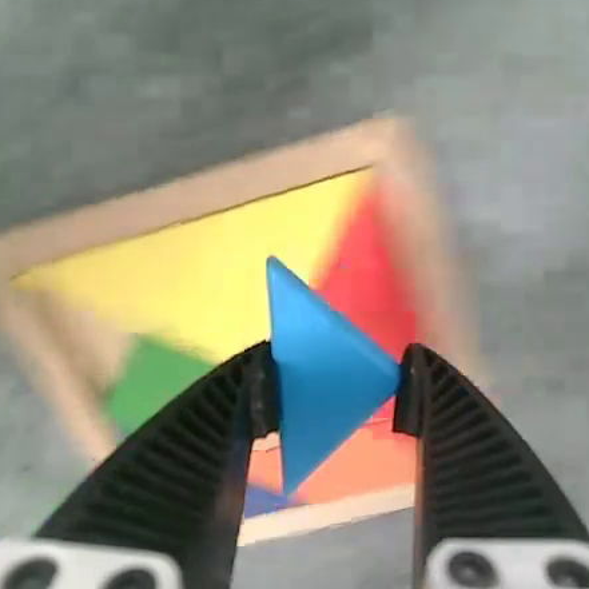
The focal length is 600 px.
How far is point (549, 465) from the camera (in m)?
0.207
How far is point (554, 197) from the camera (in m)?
0.171
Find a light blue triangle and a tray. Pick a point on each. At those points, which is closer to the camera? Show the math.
Light blue triangle: pixel (311, 323), depth: about 11.8 cm
Tray: pixel (182, 195), depth: about 15.4 cm
Compare the depths: 11.8 < 15.4
Answer: light blue triangle
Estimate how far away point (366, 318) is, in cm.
17.0
